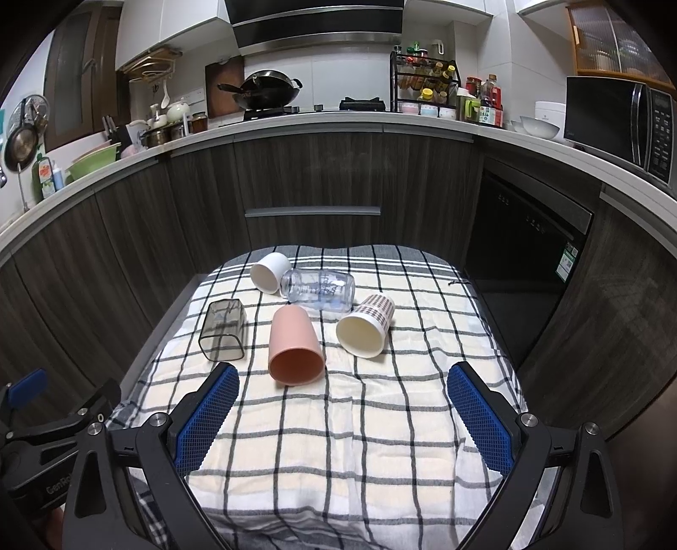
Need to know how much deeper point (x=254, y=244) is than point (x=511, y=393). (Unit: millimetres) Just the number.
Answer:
877
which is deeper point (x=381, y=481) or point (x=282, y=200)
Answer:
point (x=282, y=200)
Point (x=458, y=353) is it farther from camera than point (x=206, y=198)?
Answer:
No
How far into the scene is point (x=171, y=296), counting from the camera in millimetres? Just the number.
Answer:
1084
